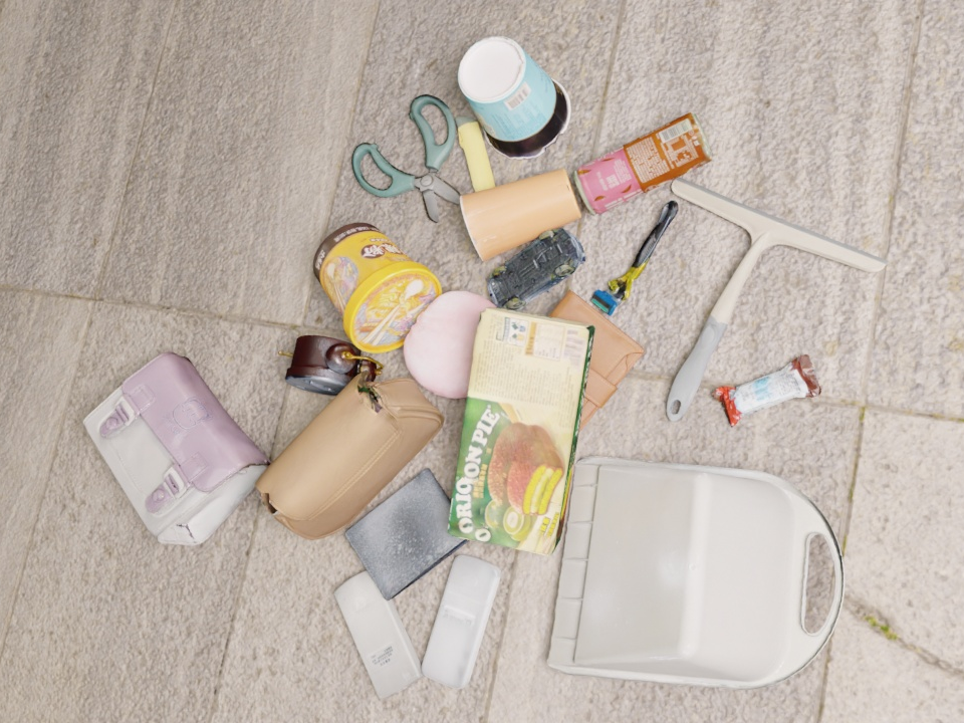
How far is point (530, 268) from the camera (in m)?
1.019
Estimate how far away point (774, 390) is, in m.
0.923
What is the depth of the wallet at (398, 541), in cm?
102.3
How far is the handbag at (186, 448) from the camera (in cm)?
110.6
